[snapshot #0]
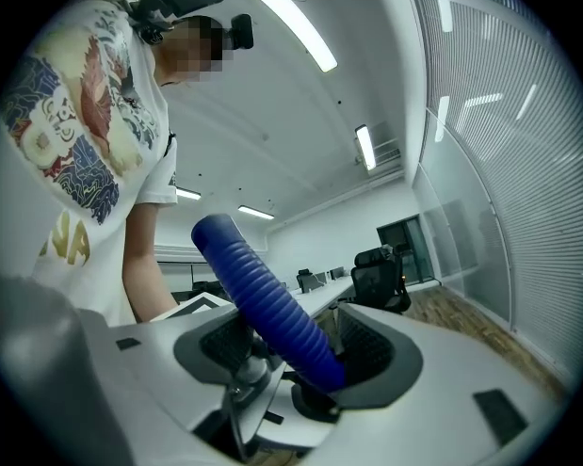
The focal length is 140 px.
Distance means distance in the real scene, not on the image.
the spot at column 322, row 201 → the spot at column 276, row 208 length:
5.4 feet
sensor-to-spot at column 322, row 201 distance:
14.2 feet
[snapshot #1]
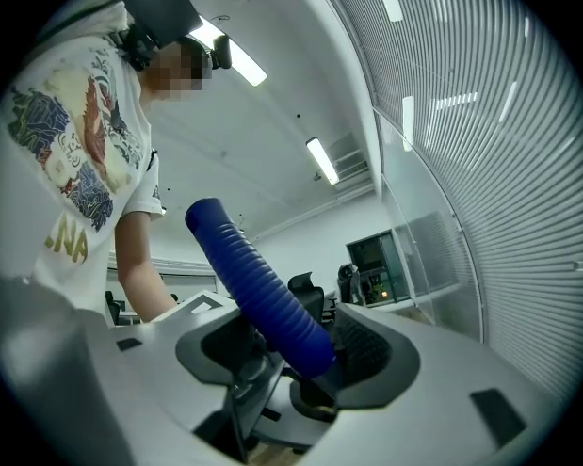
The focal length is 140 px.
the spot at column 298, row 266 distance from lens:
13.5 feet
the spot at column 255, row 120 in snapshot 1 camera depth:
6.6 feet
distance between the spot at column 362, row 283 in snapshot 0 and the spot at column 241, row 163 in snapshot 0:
10.5 feet
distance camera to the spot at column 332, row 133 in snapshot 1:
8.4 feet
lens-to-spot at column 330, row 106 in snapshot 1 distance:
6.7 feet
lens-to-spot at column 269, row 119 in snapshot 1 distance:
6.8 feet
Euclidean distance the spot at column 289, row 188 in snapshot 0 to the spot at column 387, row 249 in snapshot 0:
9.9 feet
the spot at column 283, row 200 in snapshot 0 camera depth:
15.1 feet
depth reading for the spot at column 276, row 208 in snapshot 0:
16.4 feet
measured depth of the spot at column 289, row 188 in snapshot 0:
13.5 feet
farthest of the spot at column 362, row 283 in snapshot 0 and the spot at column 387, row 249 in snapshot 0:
the spot at column 387, row 249 in snapshot 0
